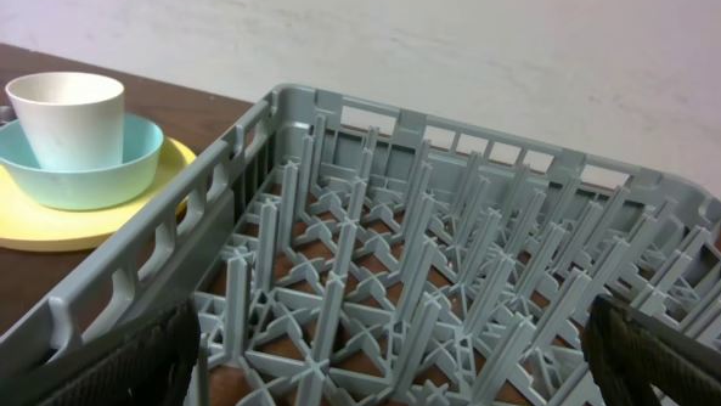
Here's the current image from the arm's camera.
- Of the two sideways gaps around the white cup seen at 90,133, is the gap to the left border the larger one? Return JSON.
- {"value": "no"}
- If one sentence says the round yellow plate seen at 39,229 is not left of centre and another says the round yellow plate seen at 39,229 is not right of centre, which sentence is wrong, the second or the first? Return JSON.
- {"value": "the first"}
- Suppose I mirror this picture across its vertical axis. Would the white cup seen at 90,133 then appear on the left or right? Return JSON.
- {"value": "right"}
